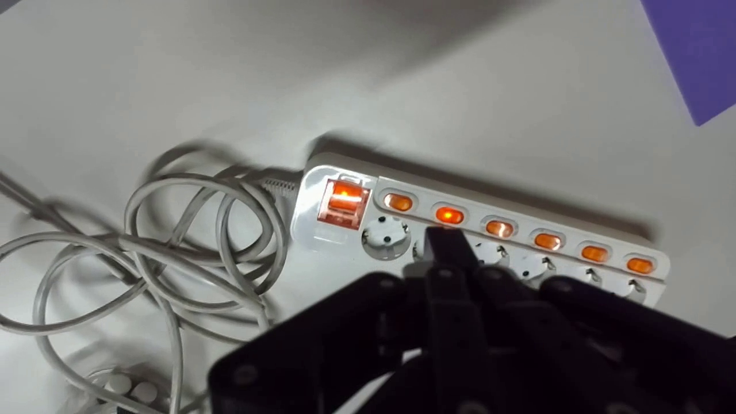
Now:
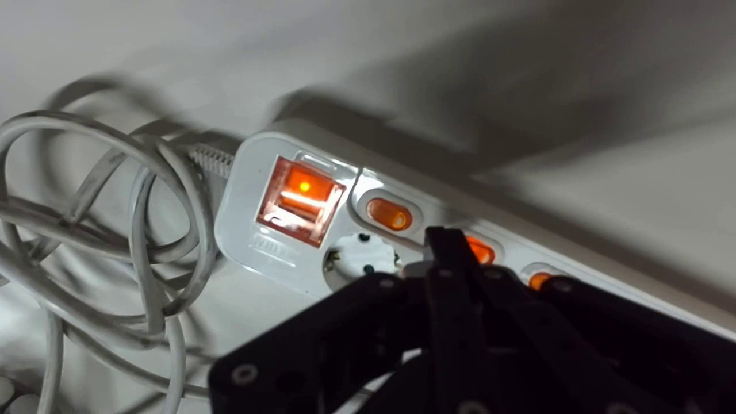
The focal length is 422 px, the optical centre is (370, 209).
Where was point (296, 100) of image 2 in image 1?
[323, 140]
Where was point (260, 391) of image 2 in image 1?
on the gripper
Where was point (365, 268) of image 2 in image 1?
[385, 238]
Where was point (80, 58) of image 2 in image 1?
[173, 134]
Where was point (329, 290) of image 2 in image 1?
[366, 255]
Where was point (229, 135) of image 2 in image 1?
[281, 169]
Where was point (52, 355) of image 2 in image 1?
[173, 343]
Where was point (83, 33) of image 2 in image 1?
[175, 117]
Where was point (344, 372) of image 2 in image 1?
on the gripper
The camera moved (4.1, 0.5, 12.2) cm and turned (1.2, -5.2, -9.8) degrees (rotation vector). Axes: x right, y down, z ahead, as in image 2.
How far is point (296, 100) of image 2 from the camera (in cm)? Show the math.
Match in image 1: (323, 140)
Lens distortion: small
Corrected for the turn = (323, 140) rotated by (-1.2, 5.2, 9.8) degrees = (373, 146)
Parallax in x = 373 - 296 = 77 px
Pixels from centre = 373 - 370 = 3 px
Depth = (focal length * move right - pixels from centre * move ahead) / parallax = (422 * 4.1 - 3 * 12.2) / 77 = (1730.2 - 36.6) / 77 = 1693.6 / 77 = 22.0 cm
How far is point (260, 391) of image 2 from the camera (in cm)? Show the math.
Match in image 1: it moves with the camera, so can't triangulate
Estimated depth ~ 8.2 cm
